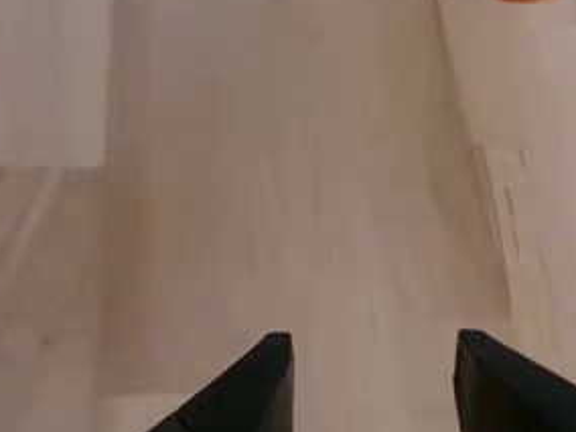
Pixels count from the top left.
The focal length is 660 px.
What distance separates pixel (x=447, y=260) from the camera?
(1) 435 mm (2) 233 mm (3) 1518 mm (4) 813 mm
(2) 233 mm
What's the extra depth of pixel (x=142, y=78) beyond pixel (x=96, y=311)?
(1) 15 mm (2) 9 mm (3) 43 mm (4) 25 mm
(3) 43 mm
How far is pixel (x=447, y=260) from pixel (x=116, y=357)?
(1) 70 mm (2) 117 mm
(2) 117 mm
What's the straight distance from pixel (x=142, y=78) over to pixel (x=96, y=311)?
(1) 91 mm (2) 60 mm (3) 140 mm (4) 39 mm
(1) 91 mm
Need the farther of pixel (x=307, y=181) and pixel (x=118, y=384) from the camera.
(1) pixel (x=118, y=384) (2) pixel (x=307, y=181)
(2) pixel (x=307, y=181)
